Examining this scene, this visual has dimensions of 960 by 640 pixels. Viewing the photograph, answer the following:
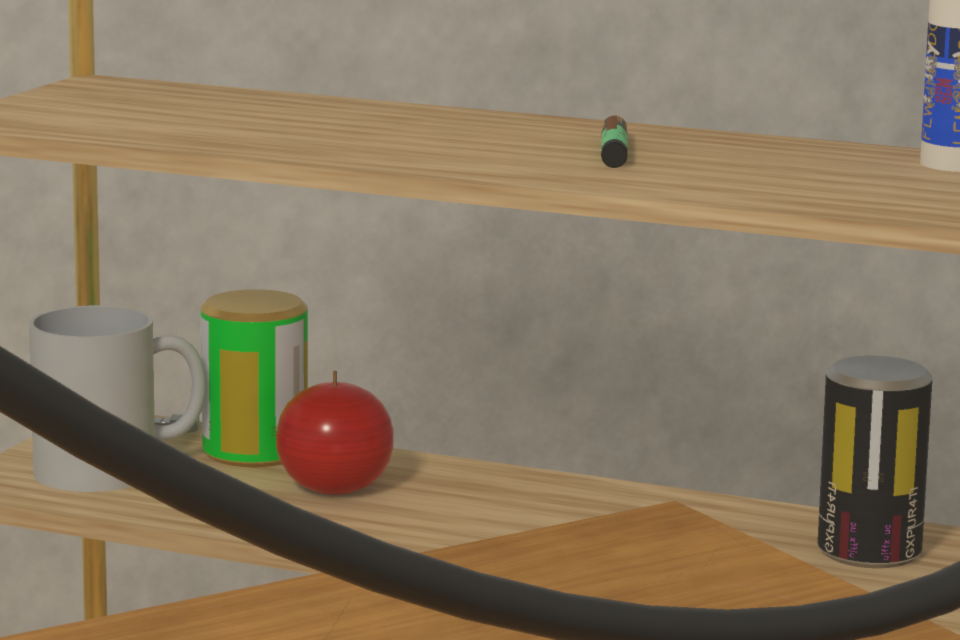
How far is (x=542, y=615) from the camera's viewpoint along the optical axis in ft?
1.899

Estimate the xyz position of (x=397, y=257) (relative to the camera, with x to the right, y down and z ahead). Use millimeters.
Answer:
(-96, -73, 3145)

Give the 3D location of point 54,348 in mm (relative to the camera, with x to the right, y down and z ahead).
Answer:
(-282, 19, 1796)

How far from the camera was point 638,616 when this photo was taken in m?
0.597

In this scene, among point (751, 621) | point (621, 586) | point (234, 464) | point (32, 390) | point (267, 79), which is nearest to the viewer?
point (32, 390)

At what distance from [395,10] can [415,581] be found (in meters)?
2.545

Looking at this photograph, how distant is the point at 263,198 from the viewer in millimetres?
3061

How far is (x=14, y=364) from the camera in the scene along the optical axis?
49.2 centimetres

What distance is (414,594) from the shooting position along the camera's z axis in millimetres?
558

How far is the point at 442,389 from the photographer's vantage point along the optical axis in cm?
321.0

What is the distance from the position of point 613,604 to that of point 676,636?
0.019 metres

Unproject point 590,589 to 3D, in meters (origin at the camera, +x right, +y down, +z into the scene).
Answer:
(0.047, 0.115, 1.159)

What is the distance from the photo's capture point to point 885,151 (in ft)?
5.617

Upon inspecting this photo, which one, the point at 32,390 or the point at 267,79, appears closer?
the point at 32,390

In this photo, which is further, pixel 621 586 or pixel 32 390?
pixel 621 586

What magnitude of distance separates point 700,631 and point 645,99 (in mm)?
2638

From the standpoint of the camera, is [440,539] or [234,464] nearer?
[440,539]

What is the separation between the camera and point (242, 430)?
6.108 feet

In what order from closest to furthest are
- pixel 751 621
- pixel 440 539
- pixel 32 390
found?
pixel 32 390 → pixel 751 621 → pixel 440 539

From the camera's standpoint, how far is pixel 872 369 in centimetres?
168.9

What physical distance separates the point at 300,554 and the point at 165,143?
118.7 cm

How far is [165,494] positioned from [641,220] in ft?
3.492

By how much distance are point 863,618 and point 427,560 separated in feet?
0.426
